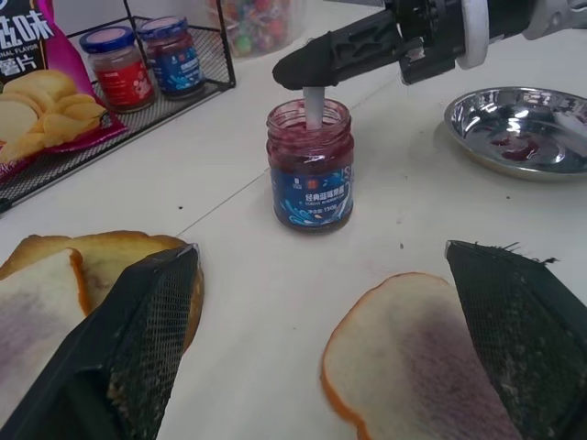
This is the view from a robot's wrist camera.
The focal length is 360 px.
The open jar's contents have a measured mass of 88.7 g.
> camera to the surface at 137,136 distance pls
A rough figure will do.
approx. 394 mm
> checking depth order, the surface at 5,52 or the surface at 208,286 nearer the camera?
the surface at 208,286
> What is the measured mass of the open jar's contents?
The contents of the open jar have a mass of 88.7 g.
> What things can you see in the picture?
There are bread slices, three jars, a snack bag, a black wire basket, a metal bowl, a clear container of colourful items, a white utensil and robot grippers on a white table.
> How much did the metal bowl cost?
Can't tell from the photo.
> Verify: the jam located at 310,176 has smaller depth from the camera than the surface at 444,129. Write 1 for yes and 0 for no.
1
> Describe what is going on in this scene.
A black robotic gripper is holding a white utensil in an open jar of dark red spread on a white table. Slices of bread with a purplish smear lie in the foreground, beside the dark jaws of the gripper carrying the camera. A wire basket with a snack bag and two more jars sits at the back left, and a shiny metal bowl is on the right.
